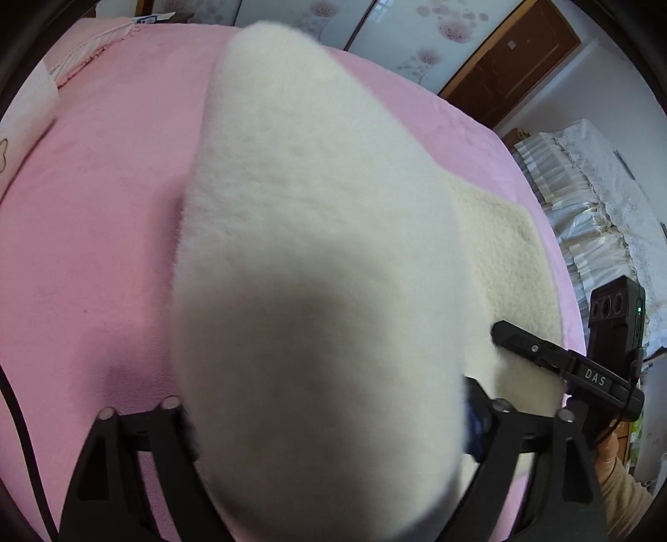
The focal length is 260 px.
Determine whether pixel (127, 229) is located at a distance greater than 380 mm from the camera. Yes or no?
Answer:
No
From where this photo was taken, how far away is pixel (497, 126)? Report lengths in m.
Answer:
2.130 m
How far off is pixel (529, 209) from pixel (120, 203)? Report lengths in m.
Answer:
1.072 m
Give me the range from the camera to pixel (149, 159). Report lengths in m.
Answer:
0.243 m
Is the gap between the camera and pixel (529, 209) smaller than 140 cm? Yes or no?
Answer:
Yes
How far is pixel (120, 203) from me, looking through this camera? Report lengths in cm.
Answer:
20.9 cm
